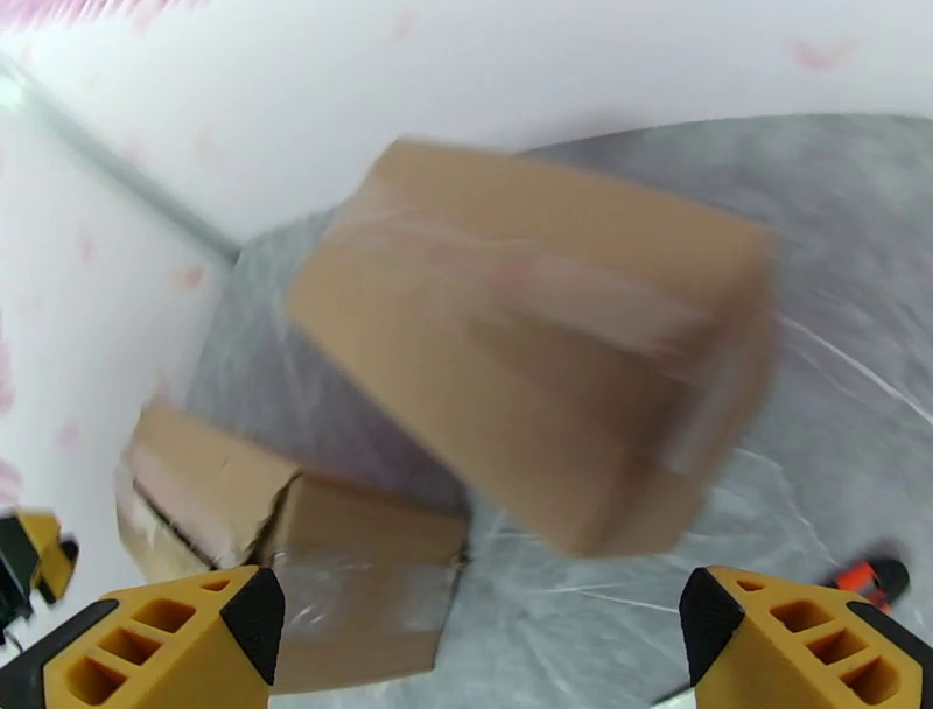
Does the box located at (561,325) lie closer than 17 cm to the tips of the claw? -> Yes
